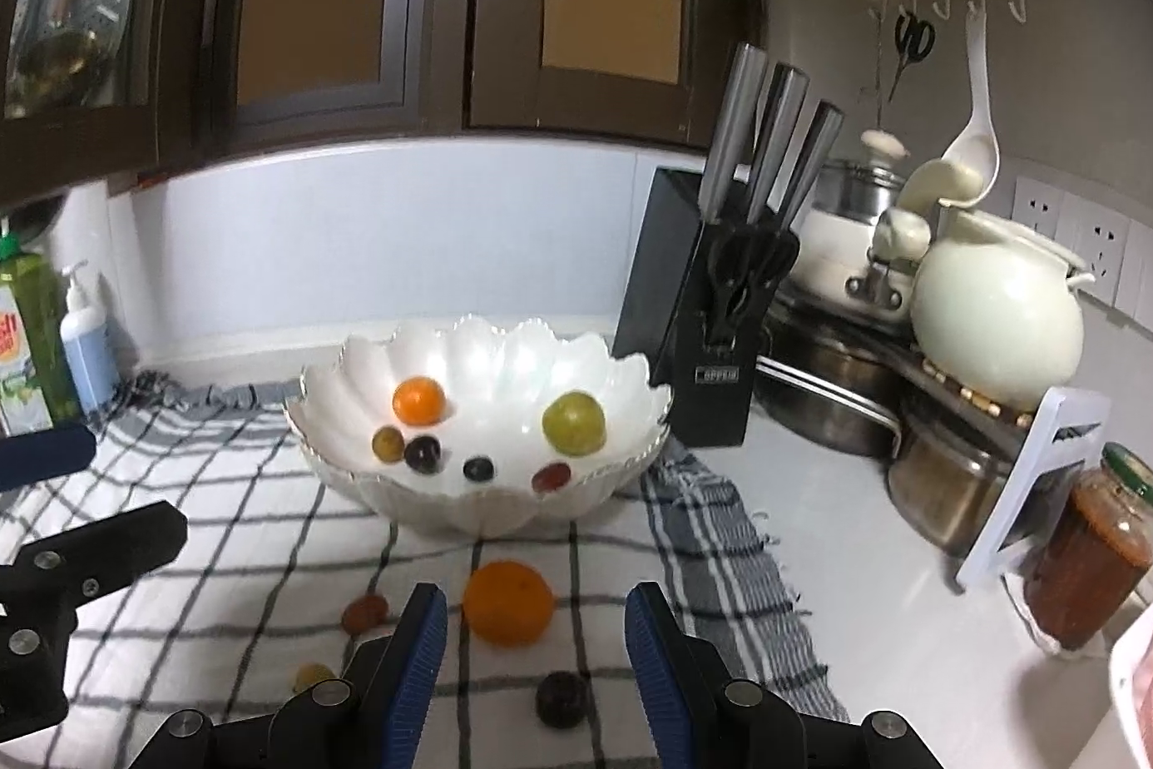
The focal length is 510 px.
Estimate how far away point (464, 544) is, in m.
0.321
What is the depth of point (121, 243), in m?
0.395
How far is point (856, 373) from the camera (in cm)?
39.5
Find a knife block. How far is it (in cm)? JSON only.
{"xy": [669, 295], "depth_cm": 38.2}
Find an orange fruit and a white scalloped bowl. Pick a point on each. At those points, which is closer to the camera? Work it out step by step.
Orange fruit: pixel (507, 599), depth ~ 24.7 cm
White scalloped bowl: pixel (497, 378), depth ~ 47.7 cm
Depths: 24.7 < 47.7
Answer: orange fruit
